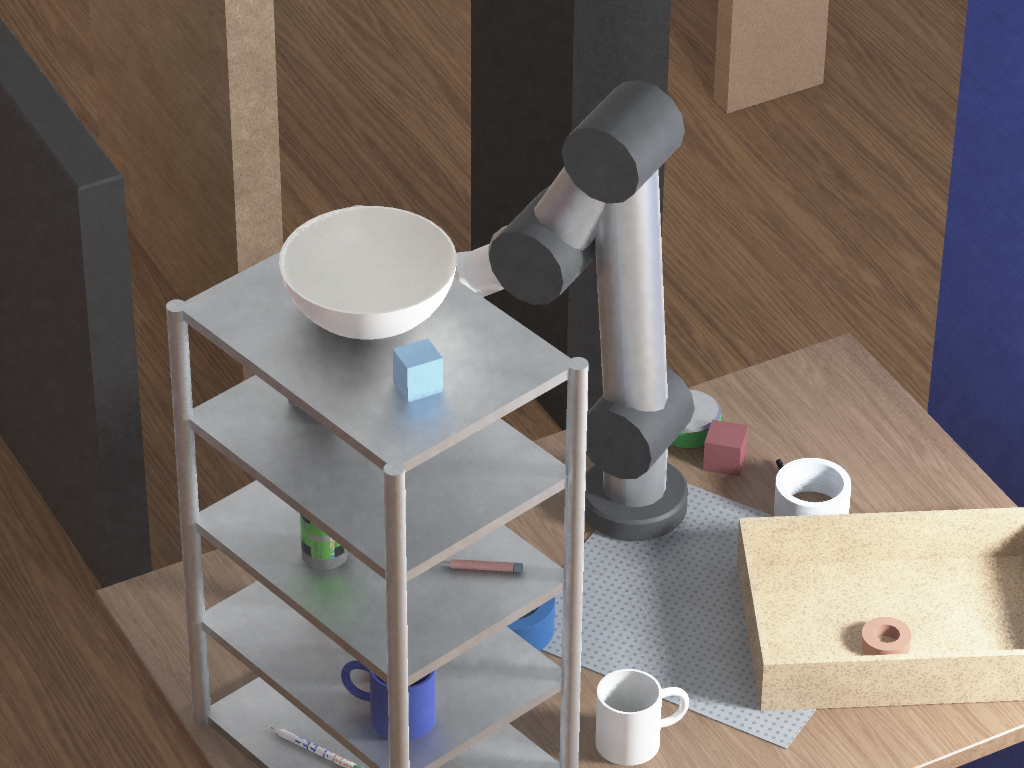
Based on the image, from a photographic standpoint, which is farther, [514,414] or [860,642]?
[514,414]

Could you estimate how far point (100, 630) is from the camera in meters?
5.751

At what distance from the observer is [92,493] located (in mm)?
5708

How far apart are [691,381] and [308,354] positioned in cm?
223.2

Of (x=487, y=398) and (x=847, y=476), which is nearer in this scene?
(x=487, y=398)

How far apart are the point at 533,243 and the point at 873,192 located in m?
2.211

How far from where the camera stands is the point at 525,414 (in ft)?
20.175

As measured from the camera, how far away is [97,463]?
5633 millimetres

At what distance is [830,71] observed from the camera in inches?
271.72

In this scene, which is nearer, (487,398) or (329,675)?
(487,398)

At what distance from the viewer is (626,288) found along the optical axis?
178.57 inches

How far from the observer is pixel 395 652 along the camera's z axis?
4.050 meters

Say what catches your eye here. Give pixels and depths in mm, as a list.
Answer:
- bowl (368,270): 4136 mm
- mug (632,716): 4396 mm

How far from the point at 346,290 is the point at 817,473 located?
908 mm

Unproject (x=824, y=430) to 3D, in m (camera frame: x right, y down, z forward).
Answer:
(0.402, 0.060, 4.917)

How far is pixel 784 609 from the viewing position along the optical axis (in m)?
4.647

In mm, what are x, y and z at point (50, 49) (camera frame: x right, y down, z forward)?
(-839, -608, 6939)

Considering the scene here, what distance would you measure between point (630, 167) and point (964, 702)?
756 mm
